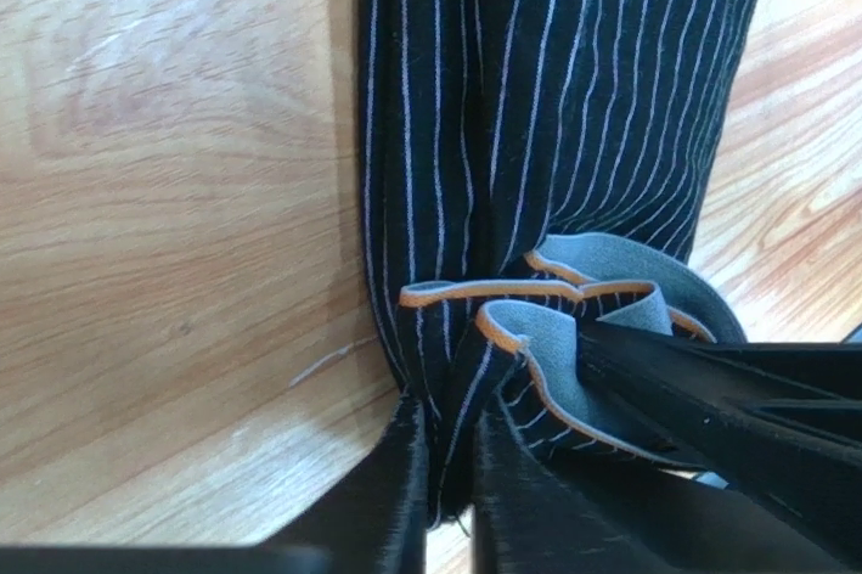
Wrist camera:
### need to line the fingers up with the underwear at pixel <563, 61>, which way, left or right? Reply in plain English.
Relative to my fingers, the underwear at pixel <563, 61> is on my right.

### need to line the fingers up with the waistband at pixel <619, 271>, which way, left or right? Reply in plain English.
Relative to my fingers, the waistband at pixel <619, 271> is on my right.

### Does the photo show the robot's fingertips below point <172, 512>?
No.

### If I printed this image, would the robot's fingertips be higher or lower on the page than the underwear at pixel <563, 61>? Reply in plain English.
The robot's fingertips are lower in the image.

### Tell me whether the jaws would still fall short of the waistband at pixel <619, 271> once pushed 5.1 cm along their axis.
No.

